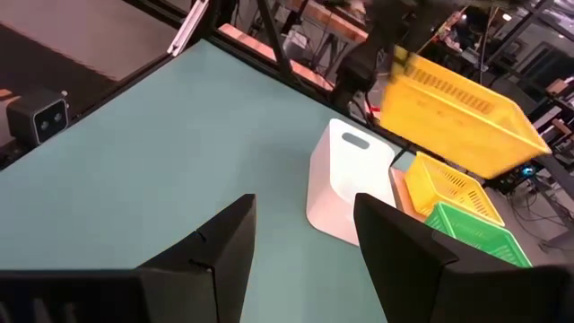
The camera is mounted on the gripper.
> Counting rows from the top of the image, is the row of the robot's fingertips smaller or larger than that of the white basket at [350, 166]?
The row number is larger for the robot's fingertips.
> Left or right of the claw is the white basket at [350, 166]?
Looks like right.
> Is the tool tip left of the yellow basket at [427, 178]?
Yep
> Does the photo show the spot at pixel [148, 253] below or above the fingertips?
In the photo, the spot at pixel [148, 253] is below the fingertips.
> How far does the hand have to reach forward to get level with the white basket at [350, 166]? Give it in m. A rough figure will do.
Roughly 0.34 metres.
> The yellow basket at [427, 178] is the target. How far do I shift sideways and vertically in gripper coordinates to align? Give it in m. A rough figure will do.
Go 0.22 metres right and 0.14 metres down.
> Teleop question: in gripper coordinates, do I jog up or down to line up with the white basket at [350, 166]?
Shift down.
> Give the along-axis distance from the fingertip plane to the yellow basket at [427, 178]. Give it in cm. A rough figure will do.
34 centimetres or so.
